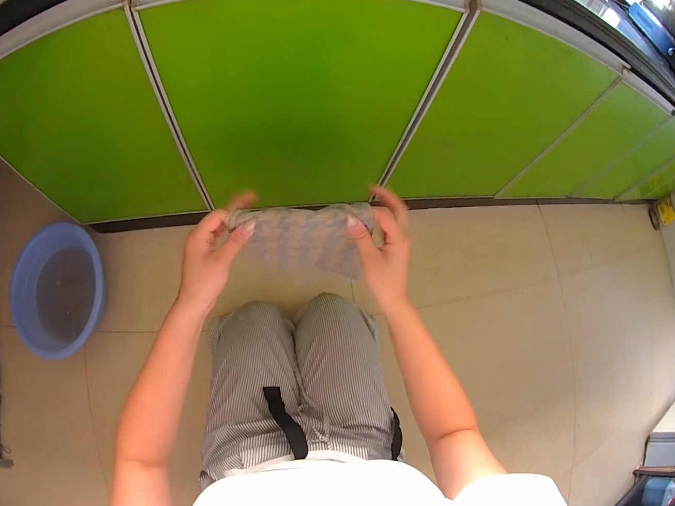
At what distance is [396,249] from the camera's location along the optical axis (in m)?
0.365

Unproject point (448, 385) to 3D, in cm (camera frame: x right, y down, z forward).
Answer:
(14.4, 17.0, 36.5)

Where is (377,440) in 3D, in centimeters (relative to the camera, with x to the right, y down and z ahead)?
(7.6, 34.0, 50.2)

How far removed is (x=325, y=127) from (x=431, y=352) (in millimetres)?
559

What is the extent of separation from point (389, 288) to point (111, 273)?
2.616 feet

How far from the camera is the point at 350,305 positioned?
0.714m

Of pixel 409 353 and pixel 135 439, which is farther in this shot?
pixel 409 353

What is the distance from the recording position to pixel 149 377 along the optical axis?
0.288 m

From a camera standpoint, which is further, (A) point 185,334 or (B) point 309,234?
(B) point 309,234

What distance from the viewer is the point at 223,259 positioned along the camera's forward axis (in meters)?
0.335

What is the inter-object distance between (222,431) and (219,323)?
281 mm

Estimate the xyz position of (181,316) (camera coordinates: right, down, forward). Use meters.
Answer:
(-0.168, 0.071, 0.311)

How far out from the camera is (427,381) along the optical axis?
0.369m

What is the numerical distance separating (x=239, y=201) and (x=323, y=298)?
40.8 centimetres

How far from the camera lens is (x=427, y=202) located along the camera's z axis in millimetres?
758

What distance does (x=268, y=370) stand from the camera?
579 mm

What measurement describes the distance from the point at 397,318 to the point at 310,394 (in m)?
0.301

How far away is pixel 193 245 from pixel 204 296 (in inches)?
2.30

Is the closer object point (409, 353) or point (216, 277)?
point (216, 277)

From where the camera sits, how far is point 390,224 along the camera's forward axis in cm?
37.3

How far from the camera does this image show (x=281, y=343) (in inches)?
25.02
